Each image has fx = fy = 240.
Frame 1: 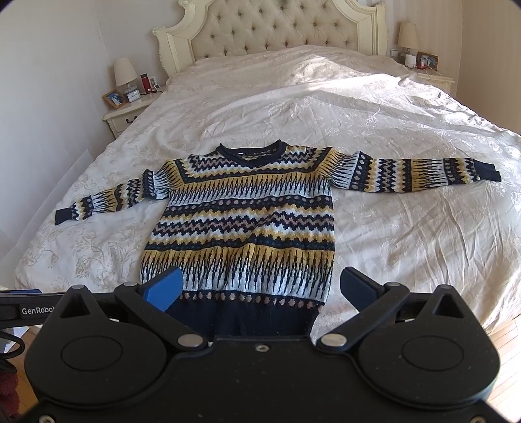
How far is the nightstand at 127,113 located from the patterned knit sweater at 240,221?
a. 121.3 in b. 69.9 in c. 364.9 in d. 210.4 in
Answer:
b
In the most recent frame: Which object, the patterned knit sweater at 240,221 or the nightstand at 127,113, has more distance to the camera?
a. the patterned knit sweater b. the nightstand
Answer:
b
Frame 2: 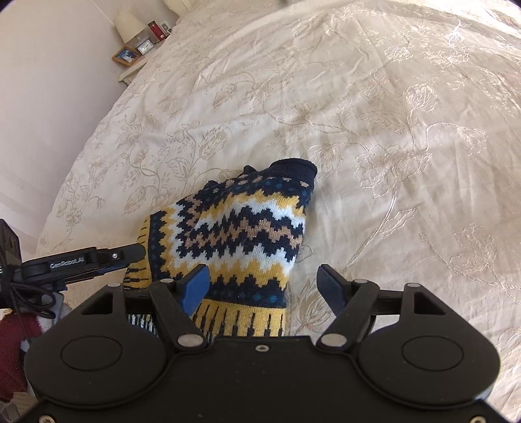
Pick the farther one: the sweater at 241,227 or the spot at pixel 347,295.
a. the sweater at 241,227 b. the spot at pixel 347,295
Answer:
a
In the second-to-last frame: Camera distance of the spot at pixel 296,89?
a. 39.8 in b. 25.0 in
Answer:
a
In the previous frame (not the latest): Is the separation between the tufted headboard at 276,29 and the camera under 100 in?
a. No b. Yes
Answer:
b
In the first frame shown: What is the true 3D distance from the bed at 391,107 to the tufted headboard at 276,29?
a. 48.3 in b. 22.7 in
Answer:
a
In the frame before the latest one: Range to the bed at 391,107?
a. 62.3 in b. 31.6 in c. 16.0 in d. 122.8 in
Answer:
b
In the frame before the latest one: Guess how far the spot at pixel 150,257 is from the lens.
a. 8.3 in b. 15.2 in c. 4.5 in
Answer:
b
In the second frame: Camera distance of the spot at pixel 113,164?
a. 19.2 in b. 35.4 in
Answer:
a
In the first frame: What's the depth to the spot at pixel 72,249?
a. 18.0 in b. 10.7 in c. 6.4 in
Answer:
a
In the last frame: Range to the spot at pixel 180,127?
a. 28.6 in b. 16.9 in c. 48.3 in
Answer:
b
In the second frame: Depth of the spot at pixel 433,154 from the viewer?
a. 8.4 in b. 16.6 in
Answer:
a
